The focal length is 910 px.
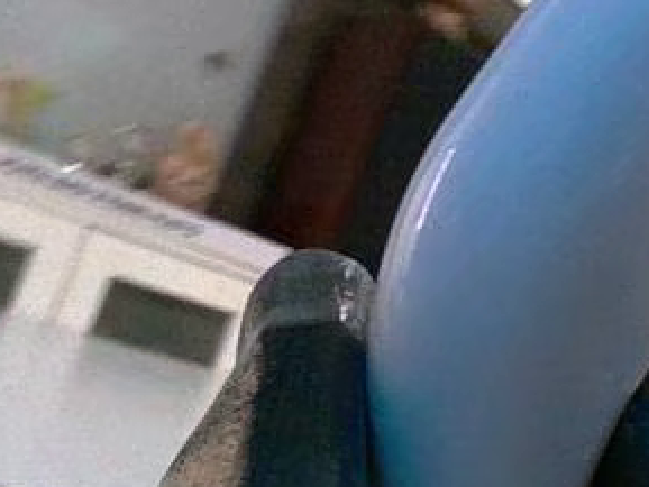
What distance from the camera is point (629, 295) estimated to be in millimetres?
62

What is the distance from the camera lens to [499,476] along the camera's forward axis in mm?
68

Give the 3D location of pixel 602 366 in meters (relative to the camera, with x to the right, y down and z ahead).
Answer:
(0.020, 0.009, 0.064)

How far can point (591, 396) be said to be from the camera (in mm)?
64

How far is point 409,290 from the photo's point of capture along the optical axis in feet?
0.224

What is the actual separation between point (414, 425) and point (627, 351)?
0.017 m

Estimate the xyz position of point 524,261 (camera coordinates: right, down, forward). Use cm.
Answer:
(1.4, 0.1, 6.2)

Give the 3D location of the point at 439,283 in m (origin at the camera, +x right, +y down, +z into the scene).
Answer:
(0.008, 0.003, 0.066)

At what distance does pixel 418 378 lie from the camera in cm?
6.8

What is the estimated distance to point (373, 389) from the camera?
0.072 meters

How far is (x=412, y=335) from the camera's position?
0.223 ft

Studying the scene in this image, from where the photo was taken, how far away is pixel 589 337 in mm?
63

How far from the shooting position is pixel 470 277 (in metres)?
0.064
